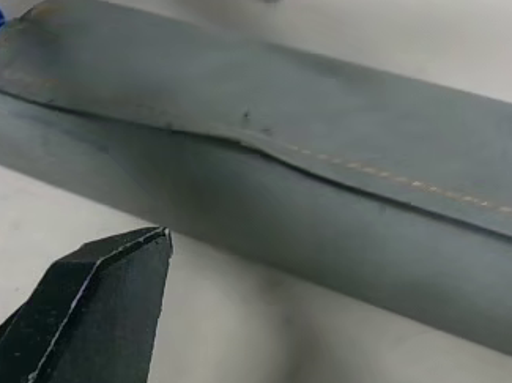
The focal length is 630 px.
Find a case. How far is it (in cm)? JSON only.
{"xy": [279, 164], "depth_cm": 12.8}
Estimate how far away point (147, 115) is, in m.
0.136
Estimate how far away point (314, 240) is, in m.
0.132
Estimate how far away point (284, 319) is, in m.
0.134
